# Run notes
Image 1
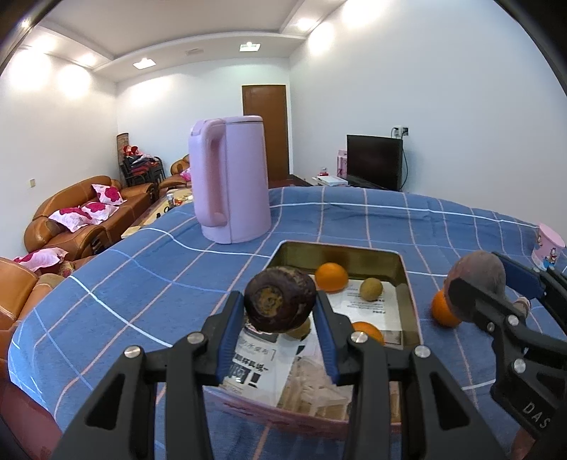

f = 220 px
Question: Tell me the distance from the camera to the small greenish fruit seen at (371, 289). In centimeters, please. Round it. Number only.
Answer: 22

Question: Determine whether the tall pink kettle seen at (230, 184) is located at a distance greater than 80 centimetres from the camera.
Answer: No

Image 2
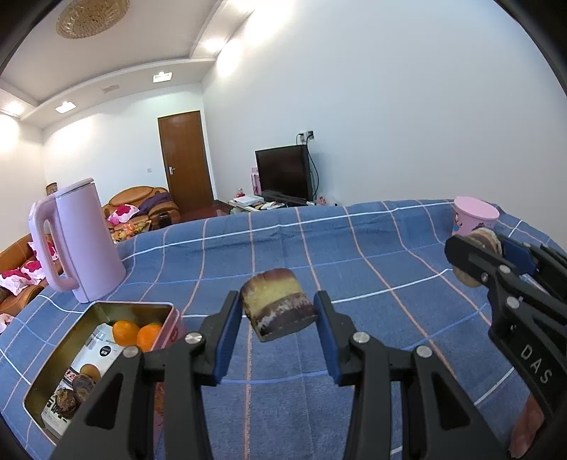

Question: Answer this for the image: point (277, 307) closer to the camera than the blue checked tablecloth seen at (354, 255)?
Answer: Yes

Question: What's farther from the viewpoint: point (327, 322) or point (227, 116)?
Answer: point (227, 116)

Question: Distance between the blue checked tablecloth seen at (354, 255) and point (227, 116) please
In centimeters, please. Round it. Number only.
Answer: 315

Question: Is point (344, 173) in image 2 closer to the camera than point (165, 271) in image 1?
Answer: No

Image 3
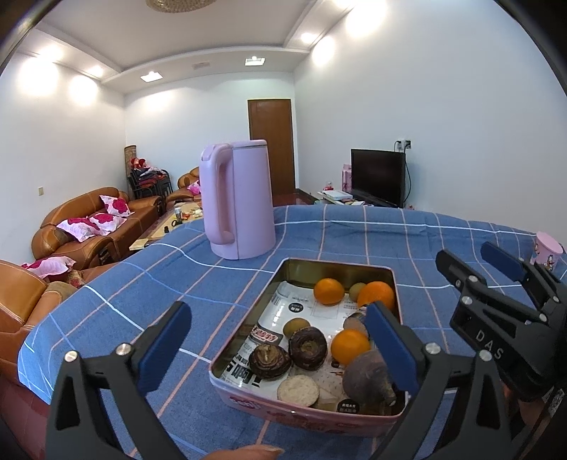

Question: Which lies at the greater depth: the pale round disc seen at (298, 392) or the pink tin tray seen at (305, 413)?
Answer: pale round disc

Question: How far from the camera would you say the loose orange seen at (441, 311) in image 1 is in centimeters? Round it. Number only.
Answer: 17

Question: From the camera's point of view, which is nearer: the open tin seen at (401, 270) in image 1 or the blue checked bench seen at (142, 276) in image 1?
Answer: open tin

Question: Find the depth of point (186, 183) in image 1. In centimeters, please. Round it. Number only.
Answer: 291

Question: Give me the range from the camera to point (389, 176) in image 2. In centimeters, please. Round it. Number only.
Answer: 111

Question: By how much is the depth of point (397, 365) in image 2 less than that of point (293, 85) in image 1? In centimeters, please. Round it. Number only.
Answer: 332

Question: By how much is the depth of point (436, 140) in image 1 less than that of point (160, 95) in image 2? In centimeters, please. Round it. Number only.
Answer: 193

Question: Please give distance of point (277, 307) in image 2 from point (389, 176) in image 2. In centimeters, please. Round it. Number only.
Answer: 128

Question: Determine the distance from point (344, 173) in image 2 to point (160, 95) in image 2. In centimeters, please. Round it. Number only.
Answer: 396

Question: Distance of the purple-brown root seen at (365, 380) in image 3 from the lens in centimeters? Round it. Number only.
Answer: 12

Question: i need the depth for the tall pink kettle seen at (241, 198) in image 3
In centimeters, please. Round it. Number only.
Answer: 36

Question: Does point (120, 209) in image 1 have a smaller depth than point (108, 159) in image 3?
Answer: Yes

